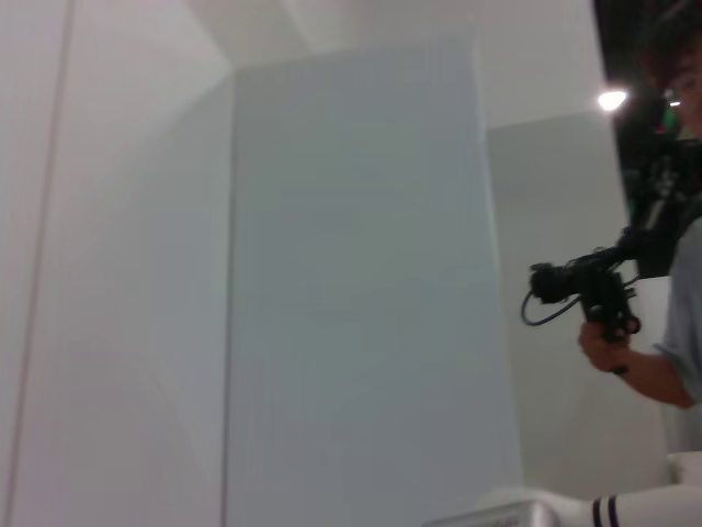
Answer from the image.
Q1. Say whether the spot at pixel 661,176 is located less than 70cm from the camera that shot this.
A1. No

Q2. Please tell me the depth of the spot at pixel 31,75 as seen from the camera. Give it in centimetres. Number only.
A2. 61.8

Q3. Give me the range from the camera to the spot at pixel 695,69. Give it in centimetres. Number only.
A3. 109.7

